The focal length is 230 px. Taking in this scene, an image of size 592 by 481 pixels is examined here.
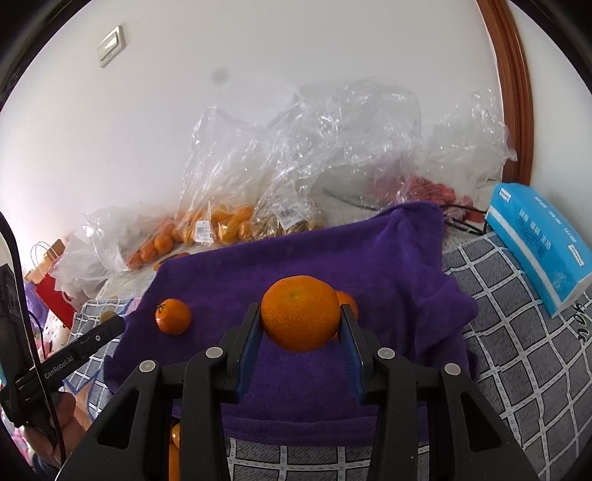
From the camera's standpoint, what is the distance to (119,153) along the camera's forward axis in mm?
364

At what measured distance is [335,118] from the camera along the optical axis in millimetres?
159

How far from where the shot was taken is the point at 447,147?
27.1 cm

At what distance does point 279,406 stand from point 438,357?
123 mm

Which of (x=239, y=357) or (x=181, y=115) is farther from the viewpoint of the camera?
(x=181, y=115)

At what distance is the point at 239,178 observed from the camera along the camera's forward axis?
0.345 metres

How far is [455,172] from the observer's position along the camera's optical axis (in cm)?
27.6

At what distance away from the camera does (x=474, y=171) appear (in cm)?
27.2

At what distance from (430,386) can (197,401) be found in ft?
0.247

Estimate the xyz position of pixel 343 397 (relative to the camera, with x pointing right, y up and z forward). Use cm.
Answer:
(3.2, -10.6, 14.1)

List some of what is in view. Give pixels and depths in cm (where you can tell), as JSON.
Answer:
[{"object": "purple towel", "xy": [333, 251], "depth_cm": 25.9}, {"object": "large orange", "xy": [300, 312], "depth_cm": 9.9}, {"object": "blue tissue pack", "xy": [537, 240]}, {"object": "small tangerine", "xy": [173, 316], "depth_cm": 21.1}]

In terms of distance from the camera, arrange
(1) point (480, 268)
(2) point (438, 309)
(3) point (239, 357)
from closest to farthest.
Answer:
(3) point (239, 357) → (2) point (438, 309) → (1) point (480, 268)

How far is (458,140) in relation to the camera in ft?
0.849

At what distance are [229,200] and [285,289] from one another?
0.287 metres

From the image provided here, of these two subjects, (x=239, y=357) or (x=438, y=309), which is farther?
(x=438, y=309)

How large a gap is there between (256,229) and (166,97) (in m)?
0.324

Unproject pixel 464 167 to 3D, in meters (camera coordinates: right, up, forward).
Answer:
(0.257, 0.132, 0.271)

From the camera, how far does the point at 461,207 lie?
0.819 feet
